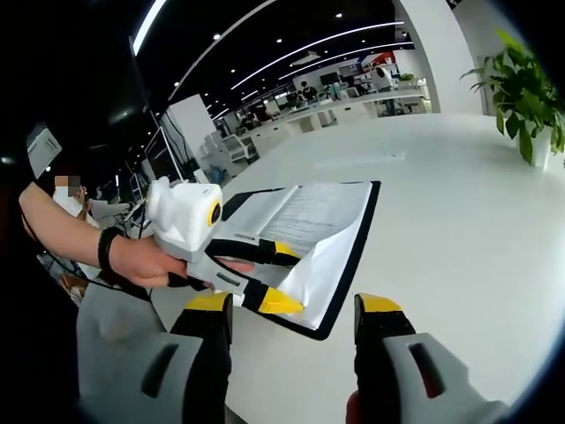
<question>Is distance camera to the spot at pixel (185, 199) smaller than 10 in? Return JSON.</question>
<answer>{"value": true}</answer>
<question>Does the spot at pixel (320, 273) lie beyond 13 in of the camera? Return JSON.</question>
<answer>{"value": false}</answer>
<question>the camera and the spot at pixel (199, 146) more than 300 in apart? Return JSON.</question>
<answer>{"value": false}</answer>
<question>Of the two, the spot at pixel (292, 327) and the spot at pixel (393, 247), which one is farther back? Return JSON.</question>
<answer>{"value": "spot at pixel (393, 247)"}</answer>
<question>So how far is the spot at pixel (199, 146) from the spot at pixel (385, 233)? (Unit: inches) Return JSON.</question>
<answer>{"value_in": 183.6}</answer>
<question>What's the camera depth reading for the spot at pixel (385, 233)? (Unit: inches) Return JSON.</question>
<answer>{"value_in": 9.6}</answer>
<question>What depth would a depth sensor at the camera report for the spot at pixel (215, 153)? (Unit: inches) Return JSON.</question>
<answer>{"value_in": 143.8}</answer>
